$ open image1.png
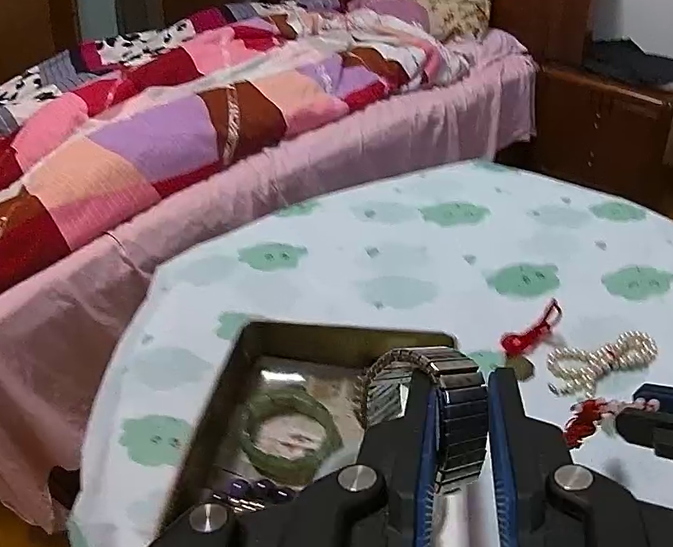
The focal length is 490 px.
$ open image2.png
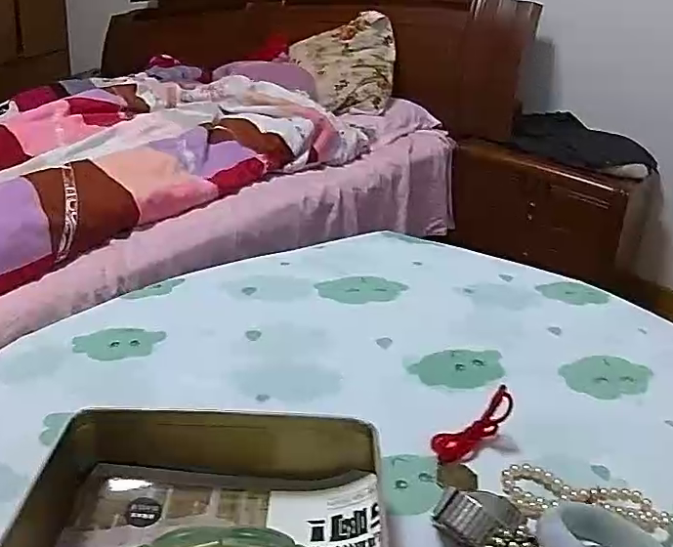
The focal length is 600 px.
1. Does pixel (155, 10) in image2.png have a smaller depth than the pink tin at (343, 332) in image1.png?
Nope.
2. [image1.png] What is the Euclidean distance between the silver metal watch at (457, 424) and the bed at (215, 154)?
95.0 cm.
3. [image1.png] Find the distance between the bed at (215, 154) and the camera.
97.1 cm.
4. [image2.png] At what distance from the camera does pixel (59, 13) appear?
316.7 cm.
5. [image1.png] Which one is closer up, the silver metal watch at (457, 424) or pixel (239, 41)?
The silver metal watch at (457, 424).
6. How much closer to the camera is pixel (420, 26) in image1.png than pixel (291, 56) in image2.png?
41.3 cm.
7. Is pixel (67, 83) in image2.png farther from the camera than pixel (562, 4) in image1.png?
Yep.
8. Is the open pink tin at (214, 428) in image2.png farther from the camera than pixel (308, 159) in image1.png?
Nope.
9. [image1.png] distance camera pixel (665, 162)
135.4 cm.
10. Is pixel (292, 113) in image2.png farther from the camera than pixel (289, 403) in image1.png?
Yep.
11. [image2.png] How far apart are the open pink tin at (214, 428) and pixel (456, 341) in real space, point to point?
20.5 cm.
